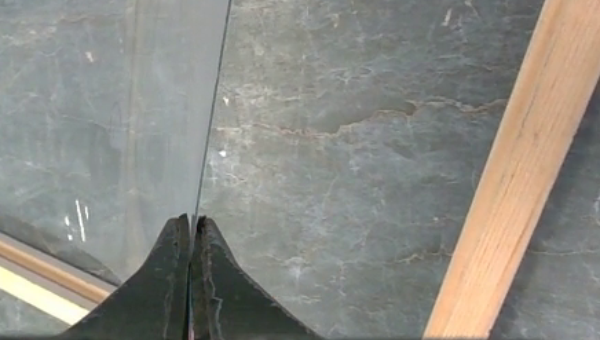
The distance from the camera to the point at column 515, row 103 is 0.204 m.
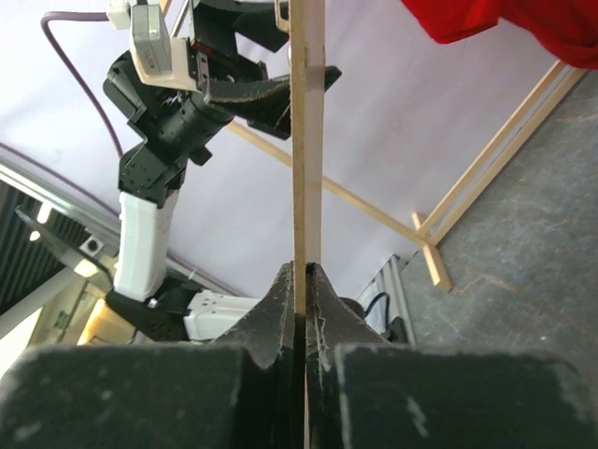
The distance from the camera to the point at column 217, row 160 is 0.830 m.
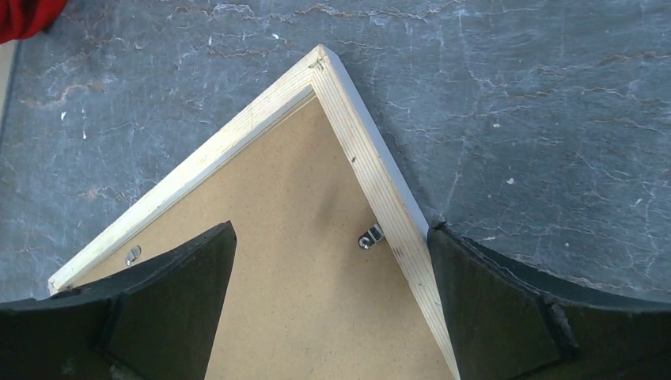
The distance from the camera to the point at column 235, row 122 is 0.209 m.
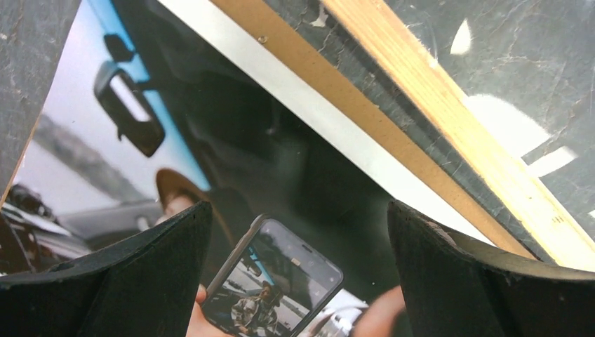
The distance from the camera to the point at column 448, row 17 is 0.139 m.
